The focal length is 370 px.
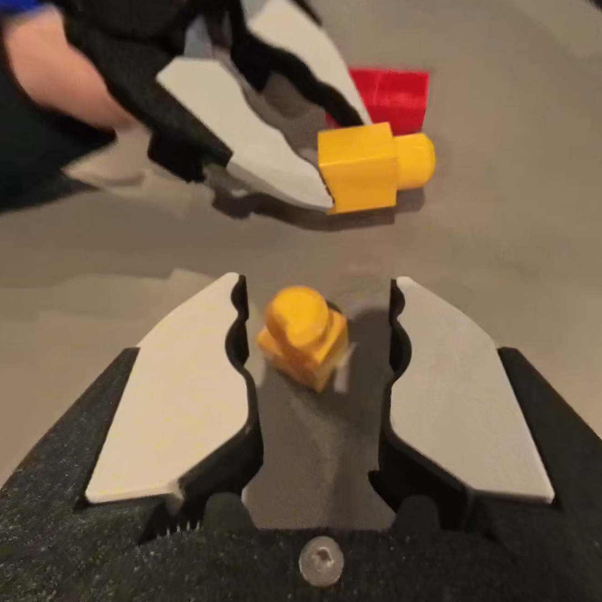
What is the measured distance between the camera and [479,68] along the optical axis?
0.288m

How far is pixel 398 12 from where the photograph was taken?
0.332m

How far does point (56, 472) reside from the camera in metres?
0.065

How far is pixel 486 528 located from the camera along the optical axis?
0.184ft

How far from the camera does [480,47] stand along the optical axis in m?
0.300

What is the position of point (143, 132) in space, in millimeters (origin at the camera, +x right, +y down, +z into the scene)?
(-122, -132, 302)

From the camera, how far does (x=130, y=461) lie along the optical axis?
6.6cm

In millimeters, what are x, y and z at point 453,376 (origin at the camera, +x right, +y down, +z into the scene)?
(34, 17, 80)

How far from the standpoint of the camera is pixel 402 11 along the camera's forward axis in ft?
1.087

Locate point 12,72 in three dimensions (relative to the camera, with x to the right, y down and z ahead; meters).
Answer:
(-0.152, -0.121, 0.209)

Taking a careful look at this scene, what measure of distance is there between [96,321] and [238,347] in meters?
0.170

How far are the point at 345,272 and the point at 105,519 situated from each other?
0.601 ft

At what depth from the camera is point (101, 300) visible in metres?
0.238

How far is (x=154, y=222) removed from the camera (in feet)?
0.852
